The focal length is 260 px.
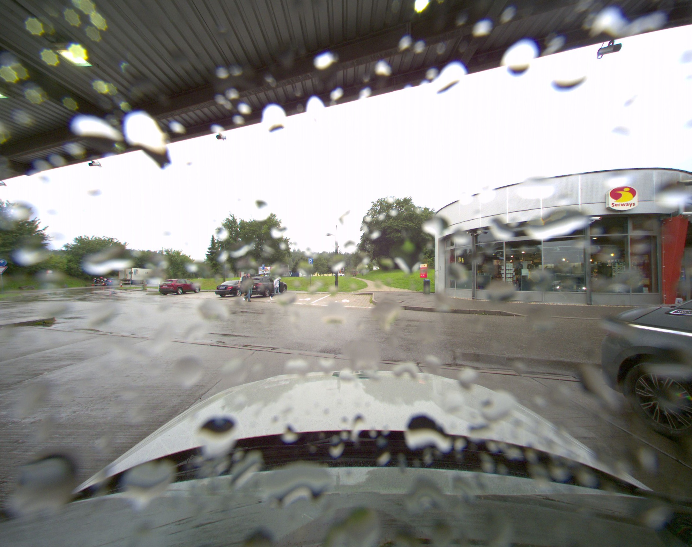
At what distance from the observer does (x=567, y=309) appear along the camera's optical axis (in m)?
9.72

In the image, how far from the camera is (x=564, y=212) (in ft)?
35.3

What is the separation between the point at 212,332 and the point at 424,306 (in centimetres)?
769

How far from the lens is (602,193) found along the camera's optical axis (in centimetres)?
1033

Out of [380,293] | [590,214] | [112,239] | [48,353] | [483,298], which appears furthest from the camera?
[112,239]

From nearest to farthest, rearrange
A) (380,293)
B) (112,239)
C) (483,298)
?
(483,298) < (380,293) < (112,239)

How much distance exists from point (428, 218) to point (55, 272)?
226 ft

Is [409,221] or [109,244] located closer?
[409,221]

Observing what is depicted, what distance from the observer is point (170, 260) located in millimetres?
70651

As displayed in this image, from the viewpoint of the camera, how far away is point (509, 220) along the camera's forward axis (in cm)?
1203

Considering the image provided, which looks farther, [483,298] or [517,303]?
[483,298]

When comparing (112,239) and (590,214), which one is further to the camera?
(112,239)

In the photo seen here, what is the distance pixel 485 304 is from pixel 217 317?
10.7 m

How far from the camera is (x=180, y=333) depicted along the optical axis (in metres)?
7.12

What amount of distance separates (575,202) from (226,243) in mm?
52882

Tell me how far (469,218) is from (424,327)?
877 centimetres

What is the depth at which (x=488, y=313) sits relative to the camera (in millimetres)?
9457

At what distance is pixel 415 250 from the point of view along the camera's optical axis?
4076 centimetres

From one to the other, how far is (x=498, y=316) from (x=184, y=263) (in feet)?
268

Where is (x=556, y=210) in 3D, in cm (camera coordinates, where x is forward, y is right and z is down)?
(1092, 897, -264)

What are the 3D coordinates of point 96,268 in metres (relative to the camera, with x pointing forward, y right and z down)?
(55.65, -52.50, -1.08)

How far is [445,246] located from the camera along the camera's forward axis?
54.7ft

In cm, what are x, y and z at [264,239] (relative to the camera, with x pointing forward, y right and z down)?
(5179, -1619, -672)
